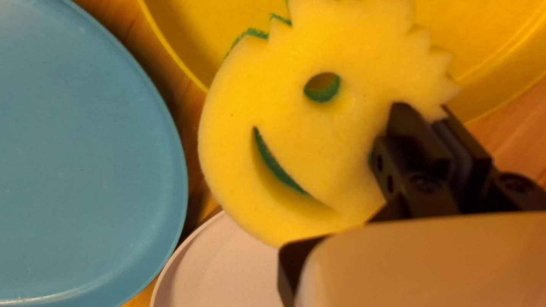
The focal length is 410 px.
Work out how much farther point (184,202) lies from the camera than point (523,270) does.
163 millimetres.

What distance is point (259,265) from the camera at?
299 millimetres.

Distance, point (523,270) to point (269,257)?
236 millimetres.

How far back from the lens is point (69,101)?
217 millimetres.

